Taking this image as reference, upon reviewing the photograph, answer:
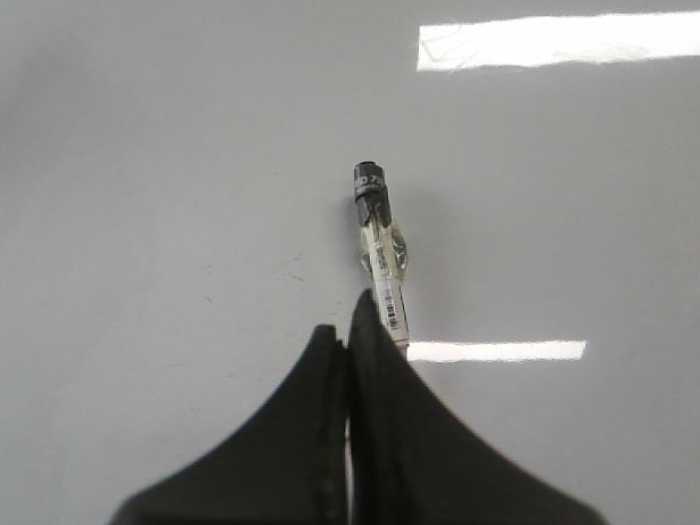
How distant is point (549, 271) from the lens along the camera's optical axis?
1.170 ft

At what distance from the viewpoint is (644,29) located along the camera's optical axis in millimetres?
393

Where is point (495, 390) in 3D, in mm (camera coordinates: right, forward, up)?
(88, 341, -76)

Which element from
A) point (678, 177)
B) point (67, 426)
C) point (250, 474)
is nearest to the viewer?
point (250, 474)

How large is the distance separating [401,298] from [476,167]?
0.108m

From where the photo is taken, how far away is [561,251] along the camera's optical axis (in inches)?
14.14

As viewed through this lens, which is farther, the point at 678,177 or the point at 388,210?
the point at 678,177

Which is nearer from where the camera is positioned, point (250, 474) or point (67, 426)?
point (250, 474)

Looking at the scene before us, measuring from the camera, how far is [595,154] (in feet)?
1.225

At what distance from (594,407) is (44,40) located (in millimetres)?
445

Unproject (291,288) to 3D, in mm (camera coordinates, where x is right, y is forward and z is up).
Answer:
(-37, 356, -17)

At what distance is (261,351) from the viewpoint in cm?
34.8

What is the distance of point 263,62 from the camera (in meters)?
0.393

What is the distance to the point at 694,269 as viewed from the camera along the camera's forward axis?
1.167 ft

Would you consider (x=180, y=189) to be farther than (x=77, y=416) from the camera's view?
Yes

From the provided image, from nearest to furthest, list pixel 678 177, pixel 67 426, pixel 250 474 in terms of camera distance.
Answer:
pixel 250 474 < pixel 67 426 < pixel 678 177

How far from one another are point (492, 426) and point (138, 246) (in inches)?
9.75

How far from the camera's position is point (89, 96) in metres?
0.390

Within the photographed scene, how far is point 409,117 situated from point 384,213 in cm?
8.4

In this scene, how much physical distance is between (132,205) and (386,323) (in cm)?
18.5

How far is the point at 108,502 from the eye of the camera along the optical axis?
1.086 feet

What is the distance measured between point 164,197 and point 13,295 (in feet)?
0.364

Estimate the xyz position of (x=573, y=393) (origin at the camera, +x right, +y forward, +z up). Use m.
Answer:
(0.134, 0.340, -0.078)
